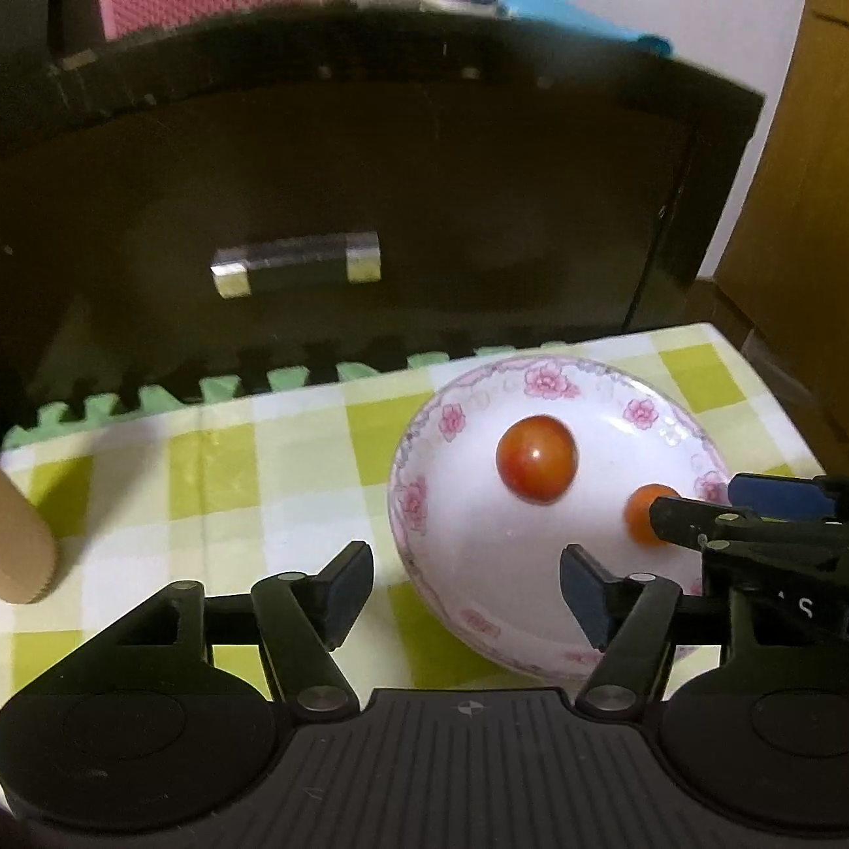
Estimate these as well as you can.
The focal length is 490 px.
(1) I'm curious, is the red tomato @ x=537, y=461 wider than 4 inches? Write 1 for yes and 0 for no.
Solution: 0
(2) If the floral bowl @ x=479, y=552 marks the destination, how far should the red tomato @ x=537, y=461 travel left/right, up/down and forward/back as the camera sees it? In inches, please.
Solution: Left by 1.1 inches / down by 1.7 inches / back by 0.2 inches
